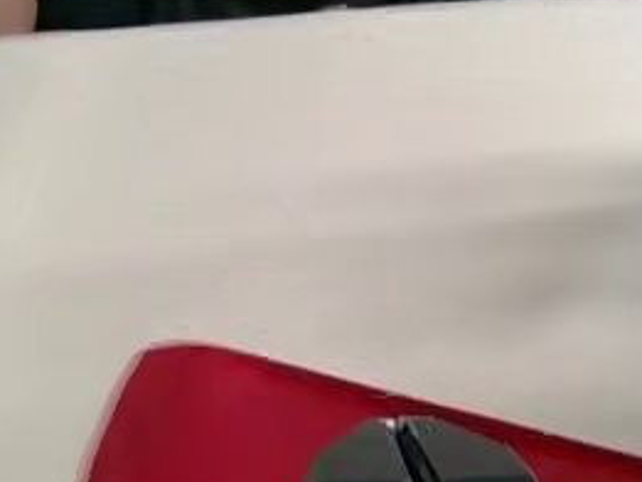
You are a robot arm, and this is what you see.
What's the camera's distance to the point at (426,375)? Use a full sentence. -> In this image, the depth of the point at (426,375) is roughly 29.4 cm.
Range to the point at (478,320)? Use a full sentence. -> The distance from the camera to the point at (478,320) is 31.7 cm.
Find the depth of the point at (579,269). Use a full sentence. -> The camera depth at the point at (579,269) is 33.9 cm.
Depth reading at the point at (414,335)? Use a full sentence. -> The point at (414,335) appears at a camera distance of 31.0 cm.
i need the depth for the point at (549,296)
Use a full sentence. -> The estimated depth of the point at (549,296) from the camera is 32.6 cm.
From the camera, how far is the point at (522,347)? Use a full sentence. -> The point at (522,347) is at a depth of 30.3 cm.
